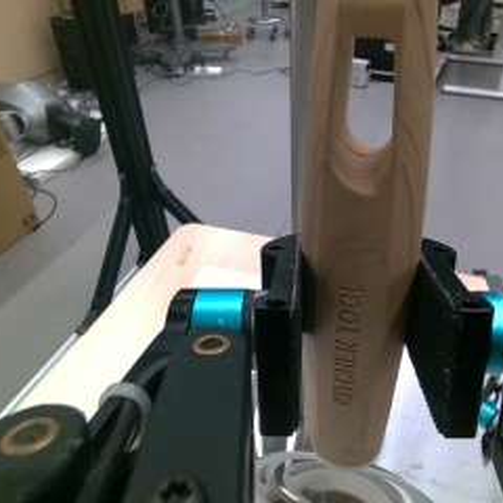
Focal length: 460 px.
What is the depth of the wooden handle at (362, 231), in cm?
9.0
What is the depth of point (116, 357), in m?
0.478
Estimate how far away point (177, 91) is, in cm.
274.0
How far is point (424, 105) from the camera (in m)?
0.079
